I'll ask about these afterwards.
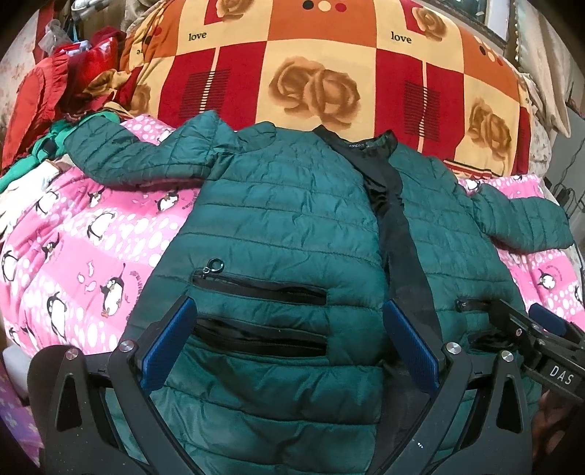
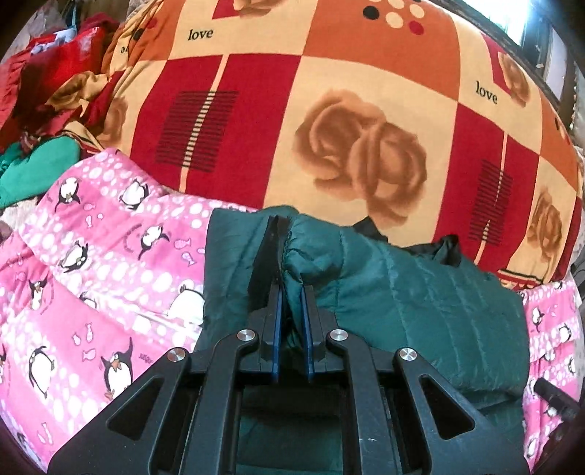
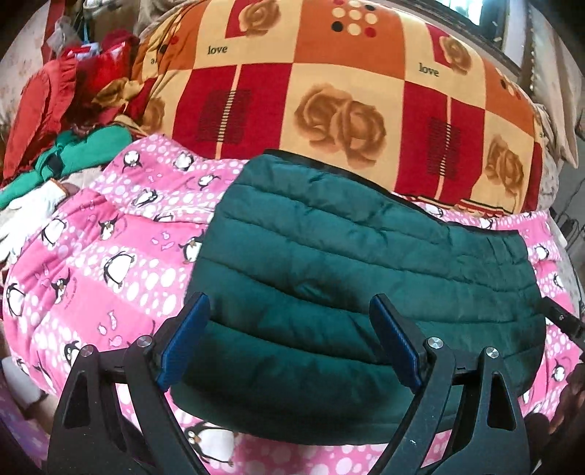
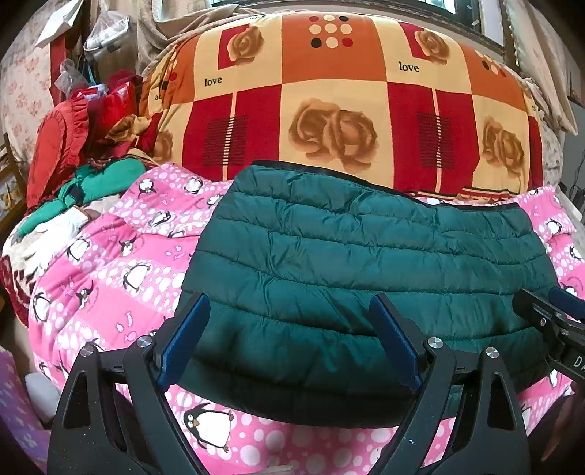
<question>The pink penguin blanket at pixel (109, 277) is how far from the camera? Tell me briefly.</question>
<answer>Approximately 27 cm.</answer>
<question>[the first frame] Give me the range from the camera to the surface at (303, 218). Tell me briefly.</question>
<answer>The surface at (303, 218) sits about 23 cm away.</answer>
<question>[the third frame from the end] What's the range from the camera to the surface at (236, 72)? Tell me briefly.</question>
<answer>That's 28 cm.</answer>
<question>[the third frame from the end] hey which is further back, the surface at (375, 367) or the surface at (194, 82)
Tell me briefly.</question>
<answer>The surface at (194, 82) is more distant.</answer>
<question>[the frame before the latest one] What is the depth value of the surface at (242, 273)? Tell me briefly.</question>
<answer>Looks like 16 cm.</answer>
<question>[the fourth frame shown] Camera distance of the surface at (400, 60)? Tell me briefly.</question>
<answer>The depth is 38 cm.</answer>
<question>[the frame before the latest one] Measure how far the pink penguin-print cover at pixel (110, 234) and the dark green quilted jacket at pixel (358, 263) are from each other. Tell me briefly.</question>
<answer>Somewhere around 36 cm.</answer>
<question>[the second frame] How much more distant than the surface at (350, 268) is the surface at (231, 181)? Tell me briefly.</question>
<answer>That's about 18 cm.</answer>
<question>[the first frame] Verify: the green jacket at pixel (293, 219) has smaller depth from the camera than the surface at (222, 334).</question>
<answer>no</answer>
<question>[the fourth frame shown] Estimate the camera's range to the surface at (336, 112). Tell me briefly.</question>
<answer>The surface at (336, 112) sits about 45 cm away.</answer>
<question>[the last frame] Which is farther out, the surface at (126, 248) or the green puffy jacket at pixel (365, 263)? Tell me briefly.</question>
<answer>The surface at (126, 248) is deeper.</answer>
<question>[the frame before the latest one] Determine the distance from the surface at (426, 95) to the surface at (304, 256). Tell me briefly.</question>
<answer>Around 51 cm, point to point.</answer>
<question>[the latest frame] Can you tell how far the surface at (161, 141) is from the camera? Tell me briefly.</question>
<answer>About 53 cm.</answer>
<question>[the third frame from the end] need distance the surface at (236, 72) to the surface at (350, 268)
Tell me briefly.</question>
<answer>About 35 cm.</answer>
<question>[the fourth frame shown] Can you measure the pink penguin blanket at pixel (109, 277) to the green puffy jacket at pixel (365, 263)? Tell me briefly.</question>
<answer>36 cm or so.</answer>
